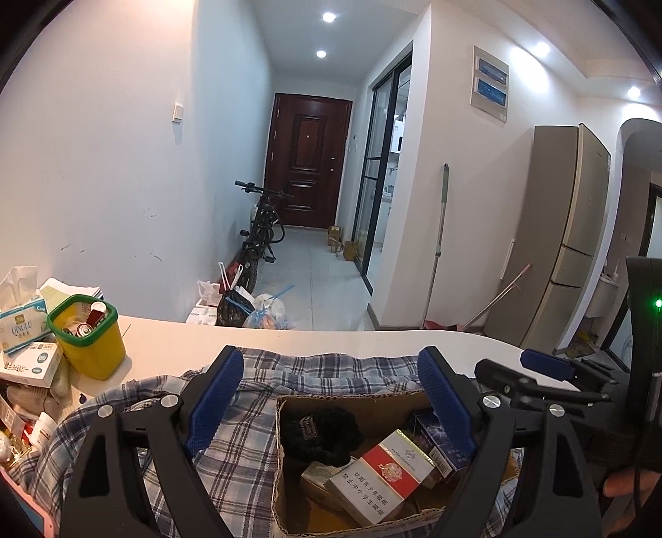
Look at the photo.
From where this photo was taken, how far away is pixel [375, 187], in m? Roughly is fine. 2.4
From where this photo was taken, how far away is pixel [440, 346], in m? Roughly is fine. 0.5
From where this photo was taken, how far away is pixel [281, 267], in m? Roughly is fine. 2.6
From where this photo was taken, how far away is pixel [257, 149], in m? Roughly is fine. 2.8
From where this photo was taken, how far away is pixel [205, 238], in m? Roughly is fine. 1.6
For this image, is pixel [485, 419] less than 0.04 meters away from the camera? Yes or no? no
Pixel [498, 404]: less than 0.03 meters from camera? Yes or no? no
